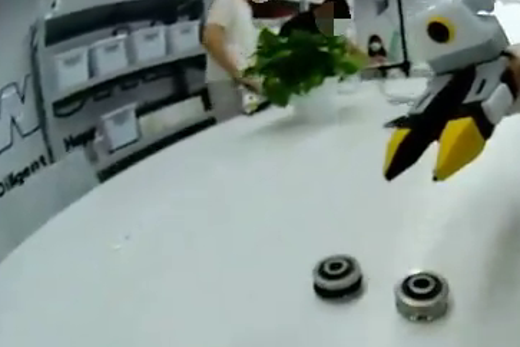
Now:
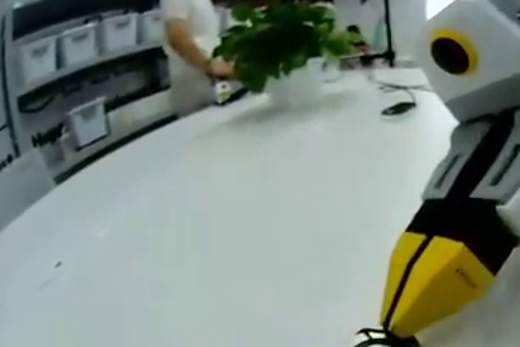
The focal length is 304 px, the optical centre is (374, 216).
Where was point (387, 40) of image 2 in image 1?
[402, 52]
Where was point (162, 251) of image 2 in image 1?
[216, 223]
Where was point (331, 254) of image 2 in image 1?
[330, 222]
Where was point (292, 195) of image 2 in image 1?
[308, 188]
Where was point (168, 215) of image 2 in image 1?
[217, 202]
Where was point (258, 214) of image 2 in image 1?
[284, 200]
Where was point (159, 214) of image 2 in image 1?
[210, 201]
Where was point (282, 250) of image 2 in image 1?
[299, 220]
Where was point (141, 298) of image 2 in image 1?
[203, 250]
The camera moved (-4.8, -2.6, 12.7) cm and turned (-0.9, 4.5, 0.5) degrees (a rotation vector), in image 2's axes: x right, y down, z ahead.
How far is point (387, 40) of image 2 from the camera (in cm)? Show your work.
In image 1: (402, 52)
Lens distortion: too large to triangulate
Depth: about 186.7 cm
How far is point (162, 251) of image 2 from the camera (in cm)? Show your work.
In image 1: (216, 223)
Lens distortion: too large to triangulate
Depth: about 22.8 cm
